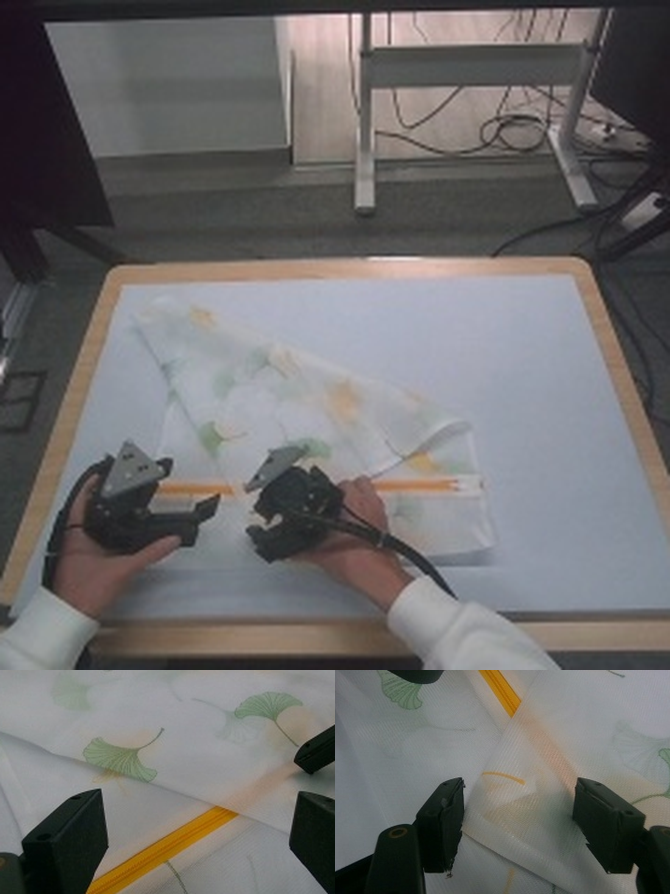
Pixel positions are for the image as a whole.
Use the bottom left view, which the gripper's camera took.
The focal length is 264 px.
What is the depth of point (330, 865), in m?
0.09
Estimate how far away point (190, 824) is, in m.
0.15
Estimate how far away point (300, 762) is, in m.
0.17
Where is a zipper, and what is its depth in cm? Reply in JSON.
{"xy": [167, 849], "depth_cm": 14.3}
